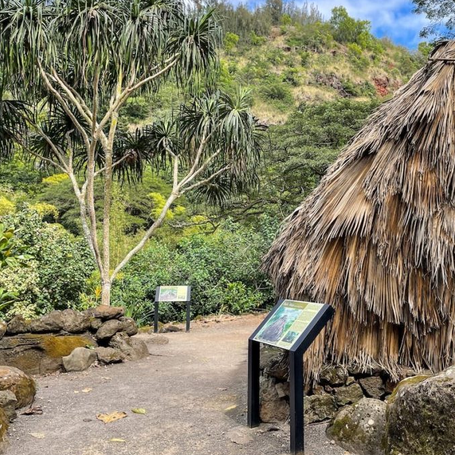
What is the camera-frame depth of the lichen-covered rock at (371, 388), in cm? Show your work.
Edge pixels: (359, 384), (384, 384)
Real size across the line of sight ≈ 19.9 cm
Apparent size = 384 − 359 = 25 px
Focal length ≈ 490 px
Depth = focal length × real size ÷ apparent size = 490 × 19.9 ÷ 25 = 390.0 cm
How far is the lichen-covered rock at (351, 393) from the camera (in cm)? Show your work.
Edge pixels: (334, 398), (362, 390)
Real size across the line of sight ≈ 23.3 cm
Apparent size = √((362 − 334)² + (398 − 390)²) = 29 px
Depth = focal length × real size ÷ apparent size = 490 × 23.3 ÷ 29 = 393.7 cm
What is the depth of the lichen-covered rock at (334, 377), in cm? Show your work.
Edge pixels: (319, 376), (348, 376)
Real size across the line of sight ≈ 23.3 cm
Apparent size = 348 − 319 = 29 px
Depth = focal length × real size ÷ apparent size = 490 × 23.3 ÷ 29 = 393.7 cm
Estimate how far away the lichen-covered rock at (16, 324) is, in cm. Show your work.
Edge pixels: (6, 325), (28, 325)
Real size across the line of sight ≈ 26.4 cm
Apparent size = 28 − 6 = 22 px
Depth = focal length × real size ÷ apparent size = 490 × 26.4 ÷ 22 = 588.0 cm
